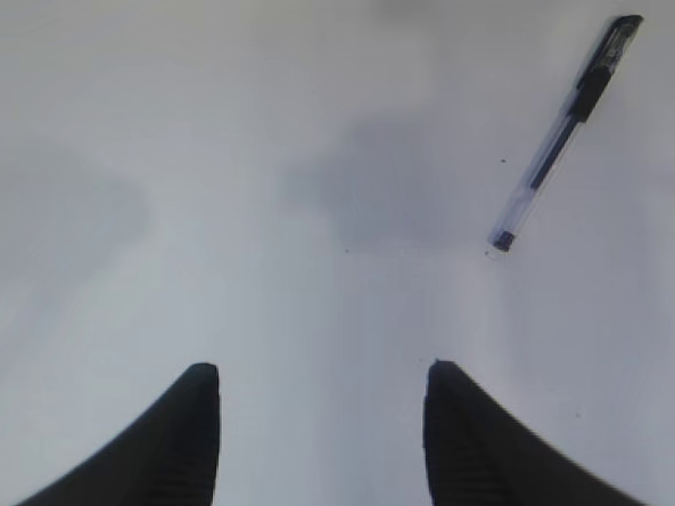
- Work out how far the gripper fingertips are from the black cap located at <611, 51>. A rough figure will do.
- Approx. 28cm.
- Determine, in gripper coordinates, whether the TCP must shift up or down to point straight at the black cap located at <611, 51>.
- Up.
